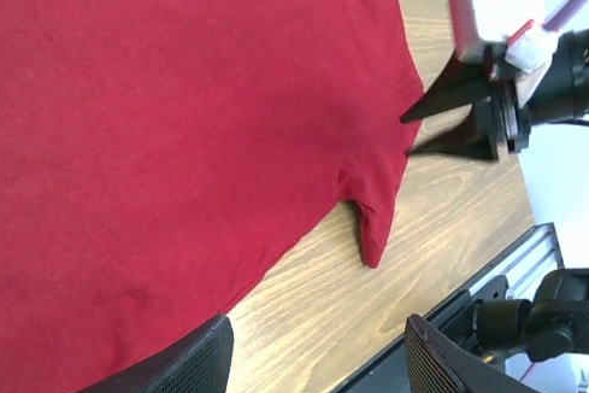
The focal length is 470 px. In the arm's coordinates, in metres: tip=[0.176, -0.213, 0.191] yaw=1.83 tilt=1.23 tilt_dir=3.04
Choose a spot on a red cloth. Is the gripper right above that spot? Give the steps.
Red cloth: pixel (157, 127)
Going straight down, the gripper lands at: (112, 343)
Offset right in the image ~ 0.016 m
Offset up in the image ~ 0.141 m
Image right, in the arm's axes = (cos(yaw), sin(yaw)) = (cos(1.83), sin(1.83)) = (-0.256, 0.967)
Image up, in the arm's axes = (-sin(yaw), cos(yaw)) = (-0.967, -0.256)
Move = offset right * image right + offset up * image up = 0.016 * (-0.256, 0.967) + 0.141 * (-0.967, -0.256) = (-0.140, -0.021) m
Target = tip + move = (0.176, -0.213) + (-0.140, -0.021) = (0.036, -0.234) m
Distance to move = sqrt((-0.140)**2 + (-0.021)**2) = 0.142 m
Lined up (within 0.02 m)? 0.142 >= 0.02, so no
